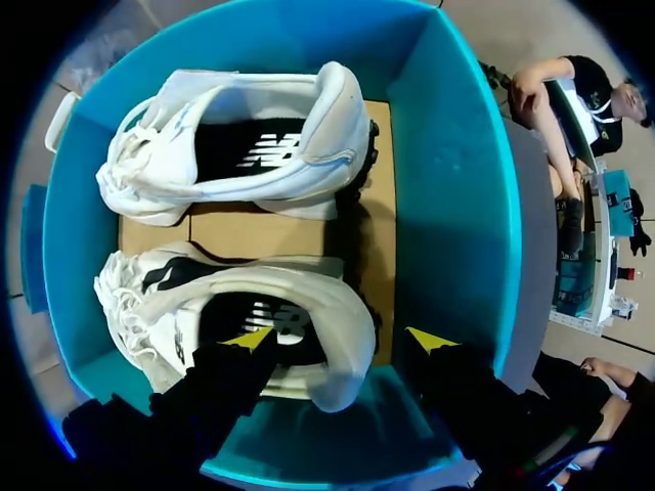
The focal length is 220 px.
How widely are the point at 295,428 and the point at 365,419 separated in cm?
5.4

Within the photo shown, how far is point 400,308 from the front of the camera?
187mm

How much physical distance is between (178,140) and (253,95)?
6.6 cm

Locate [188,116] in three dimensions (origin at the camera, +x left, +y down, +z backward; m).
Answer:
(0.082, -0.073, -0.077)

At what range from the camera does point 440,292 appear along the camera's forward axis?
0.121 meters

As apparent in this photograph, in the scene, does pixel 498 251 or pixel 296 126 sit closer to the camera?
pixel 498 251

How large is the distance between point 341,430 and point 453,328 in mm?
109

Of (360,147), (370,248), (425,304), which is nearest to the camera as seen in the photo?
(360,147)

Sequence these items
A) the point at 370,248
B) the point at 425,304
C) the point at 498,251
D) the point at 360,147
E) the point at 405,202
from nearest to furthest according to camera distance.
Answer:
the point at 498,251, the point at 360,147, the point at 425,304, the point at 405,202, the point at 370,248

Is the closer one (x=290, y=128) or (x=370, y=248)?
(x=290, y=128)

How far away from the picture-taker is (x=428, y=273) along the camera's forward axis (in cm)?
13.8

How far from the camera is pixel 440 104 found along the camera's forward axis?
0.098 meters

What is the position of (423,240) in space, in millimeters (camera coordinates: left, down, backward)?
(-58, -8, -146)

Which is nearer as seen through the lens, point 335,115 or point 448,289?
point 335,115

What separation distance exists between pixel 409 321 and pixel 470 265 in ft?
0.293

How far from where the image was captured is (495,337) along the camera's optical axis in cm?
6.9

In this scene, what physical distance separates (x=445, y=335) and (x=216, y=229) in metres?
0.211

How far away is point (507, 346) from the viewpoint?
0.066 meters

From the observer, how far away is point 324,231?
19.3cm

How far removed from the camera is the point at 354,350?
80 millimetres

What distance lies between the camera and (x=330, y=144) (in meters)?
0.086

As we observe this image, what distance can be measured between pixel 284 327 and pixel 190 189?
0.360ft

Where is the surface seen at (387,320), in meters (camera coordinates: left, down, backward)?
(-0.045, 0.068, -0.201)
